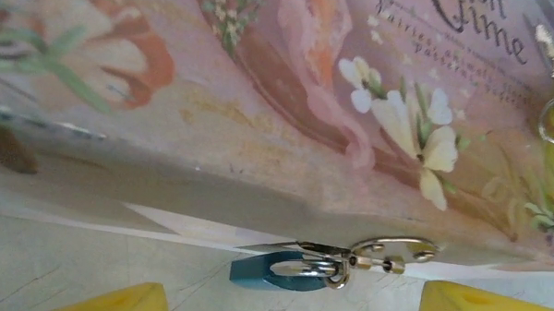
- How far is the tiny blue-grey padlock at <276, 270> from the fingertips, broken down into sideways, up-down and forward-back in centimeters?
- 0.5 centimeters left, 0.3 centimeters up and 0.8 centimeters forward, gripper frame.
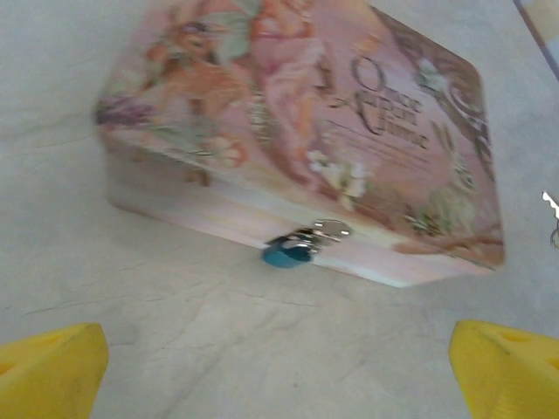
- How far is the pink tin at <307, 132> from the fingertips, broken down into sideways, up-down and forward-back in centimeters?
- 1.7 centimeters right, 3.0 centimeters up and 11.3 centimeters forward, gripper frame.
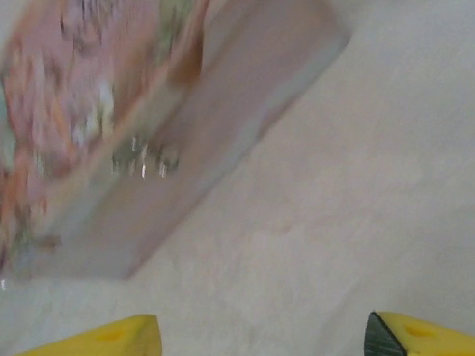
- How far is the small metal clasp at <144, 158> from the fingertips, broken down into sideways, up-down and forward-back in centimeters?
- 6.0 centimeters left, 0.1 centimeters up and 11.3 centimeters forward, gripper frame.
